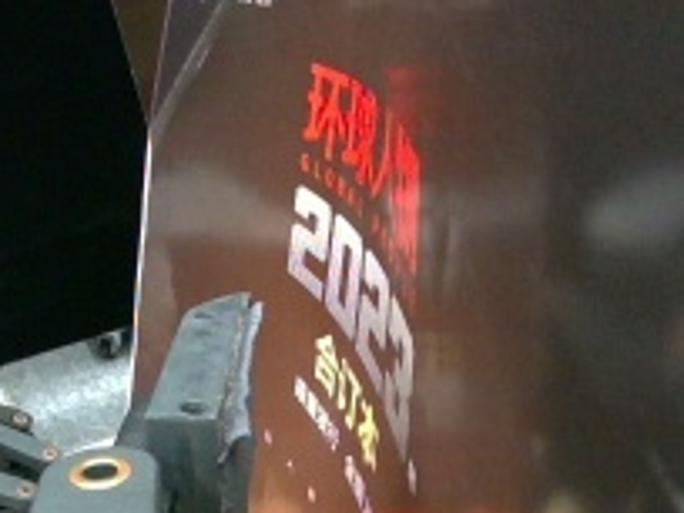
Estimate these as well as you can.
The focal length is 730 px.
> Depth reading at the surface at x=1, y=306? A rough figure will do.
1.4 meters.
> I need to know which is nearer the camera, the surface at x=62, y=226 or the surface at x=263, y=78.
The surface at x=263, y=78.
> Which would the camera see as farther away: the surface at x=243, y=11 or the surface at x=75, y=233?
The surface at x=75, y=233.
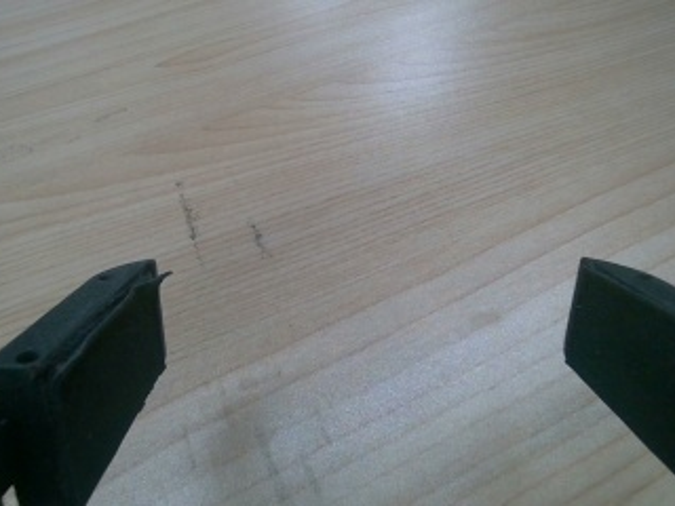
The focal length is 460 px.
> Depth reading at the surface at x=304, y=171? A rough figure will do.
0.2 meters.
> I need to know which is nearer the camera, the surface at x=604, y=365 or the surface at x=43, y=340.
The surface at x=43, y=340.
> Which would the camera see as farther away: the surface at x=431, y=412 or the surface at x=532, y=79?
The surface at x=532, y=79.
